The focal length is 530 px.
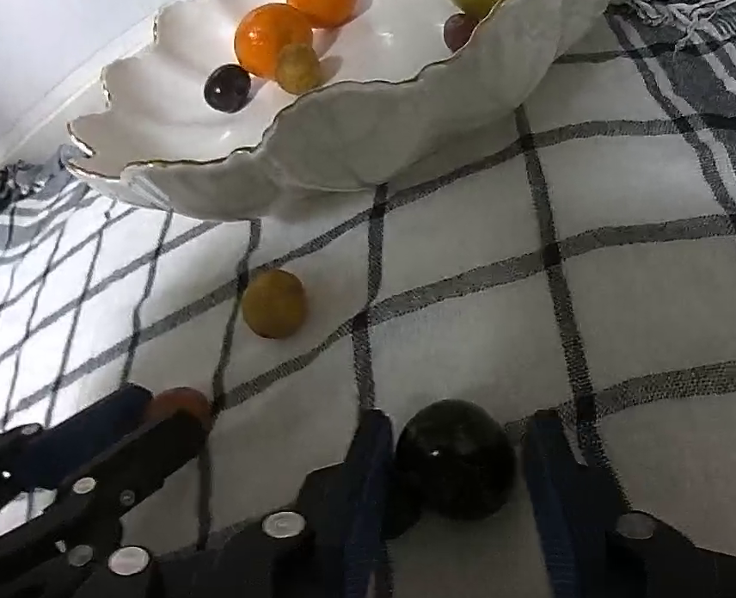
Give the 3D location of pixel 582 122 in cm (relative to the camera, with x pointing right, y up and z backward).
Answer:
(7.8, 6.6, -17.8)

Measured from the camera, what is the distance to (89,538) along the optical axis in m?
0.11

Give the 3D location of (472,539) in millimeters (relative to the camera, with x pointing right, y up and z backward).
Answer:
(23, -58, -117)

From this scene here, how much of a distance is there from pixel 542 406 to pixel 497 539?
0.04 m

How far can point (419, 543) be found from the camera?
123mm

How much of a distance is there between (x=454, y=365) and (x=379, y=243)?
0.193 ft

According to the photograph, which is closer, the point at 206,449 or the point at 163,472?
the point at 163,472

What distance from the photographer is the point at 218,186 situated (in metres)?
0.16

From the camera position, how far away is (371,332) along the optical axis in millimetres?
166

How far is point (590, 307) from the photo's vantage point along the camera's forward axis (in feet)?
0.45

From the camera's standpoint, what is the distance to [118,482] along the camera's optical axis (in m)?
0.13

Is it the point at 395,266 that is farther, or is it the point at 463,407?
the point at 395,266

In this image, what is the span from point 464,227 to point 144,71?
0.23 m

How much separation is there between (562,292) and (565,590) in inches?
3.64

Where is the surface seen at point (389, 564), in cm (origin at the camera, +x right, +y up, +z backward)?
(0.3, -6.7, -12.3)

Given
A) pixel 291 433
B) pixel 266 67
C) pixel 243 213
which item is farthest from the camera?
pixel 266 67

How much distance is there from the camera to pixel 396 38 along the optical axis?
0.859 ft

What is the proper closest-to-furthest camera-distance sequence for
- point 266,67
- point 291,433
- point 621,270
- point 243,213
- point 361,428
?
1. point 361,428
2. point 621,270
3. point 291,433
4. point 243,213
5. point 266,67

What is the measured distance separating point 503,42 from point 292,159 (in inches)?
2.66

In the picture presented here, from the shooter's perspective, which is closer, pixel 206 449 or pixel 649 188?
pixel 649 188

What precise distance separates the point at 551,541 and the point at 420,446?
39 mm

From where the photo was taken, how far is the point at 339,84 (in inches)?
4.80

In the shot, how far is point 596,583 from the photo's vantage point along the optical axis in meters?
0.07
